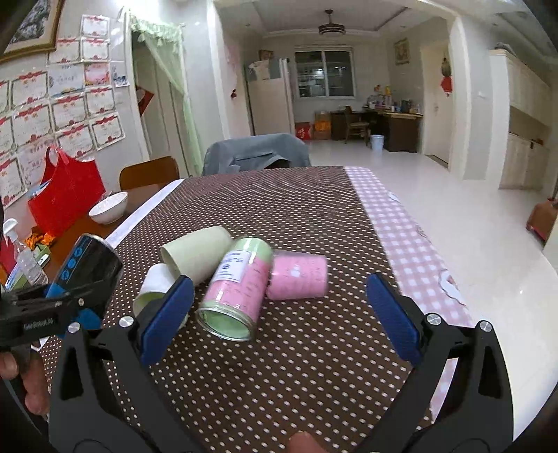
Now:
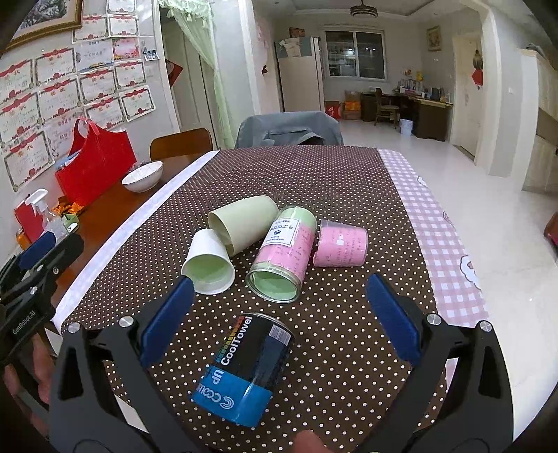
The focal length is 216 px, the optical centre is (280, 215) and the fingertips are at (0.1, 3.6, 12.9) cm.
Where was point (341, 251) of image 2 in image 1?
[298, 283]
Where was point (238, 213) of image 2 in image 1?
[190, 247]
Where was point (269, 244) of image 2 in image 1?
[217, 280]
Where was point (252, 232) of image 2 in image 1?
[204, 266]
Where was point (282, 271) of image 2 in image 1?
[230, 310]
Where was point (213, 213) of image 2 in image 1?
[164, 248]
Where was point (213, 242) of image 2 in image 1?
[164, 278]
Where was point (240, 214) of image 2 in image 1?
[192, 247]
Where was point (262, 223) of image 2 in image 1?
[215, 255]
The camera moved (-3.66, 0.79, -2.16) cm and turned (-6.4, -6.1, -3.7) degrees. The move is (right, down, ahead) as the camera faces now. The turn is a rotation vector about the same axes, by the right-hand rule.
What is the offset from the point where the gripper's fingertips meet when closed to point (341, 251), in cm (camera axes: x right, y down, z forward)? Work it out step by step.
Same point in image 1: (298, 283)
Lens distortion: too large to triangulate
Depth ≈ 27.1 cm
Right of the camera ≈ 8.0 cm
Down from the camera ≈ 4.7 cm
From the fingertips = (right, down, depth) - fingertips = (8.0, 4.7, 27.1) - (0.1, 3.6, 12.9) = (7.9, 1.1, 14.2) cm
Would the fingertips close on that exact spot? no
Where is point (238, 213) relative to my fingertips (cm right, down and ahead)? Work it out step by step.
Same point in image 1: (190, 247)
Lens distortion: too large to triangulate
Depth ≈ 32.3 cm
Right of the camera = (x - centre x) × depth / focal length = (238 - 280) × 32.3 / 216 = -6.3 cm
Down from the camera = (y - centre y) × depth / focal length = (213 - 215) × 32.3 / 216 = -0.3 cm
From the fingertips = (right, down, depth) - fingertips = (-6.3, -0.3, 32.3) - (0.1, 3.6, 12.9) = (-6.4, -3.9, 19.4) cm
Would the fingertips close on that exact spot? no
